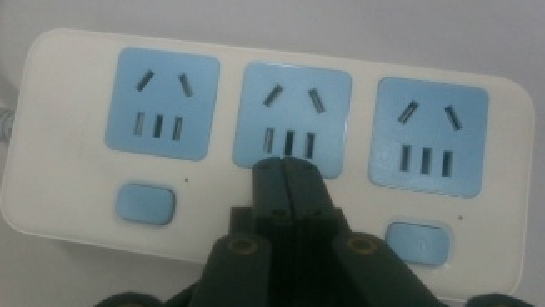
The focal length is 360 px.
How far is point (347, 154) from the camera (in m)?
0.112
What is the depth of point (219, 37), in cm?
14.8
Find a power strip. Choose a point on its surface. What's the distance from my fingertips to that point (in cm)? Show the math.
Where the fingertips would meet: pixel (278, 182), depth ~ 11.2 cm
Power strip: pixel (152, 115), depth ~ 11.6 cm
Ahead = object depth - fingertip depth = 11.6 - 11.2 = 0.4 cm
Right of the fingertips ~ -4.0 cm
Down from the fingertips ~ -2.1 cm
Straight-line distance = sqrt(ahead**2 + right**2 + down**2) = sqrt(0.4**2 + (-4.0)**2 + (-2.1)**2) = 4.5 cm
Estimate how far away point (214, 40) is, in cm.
14.8
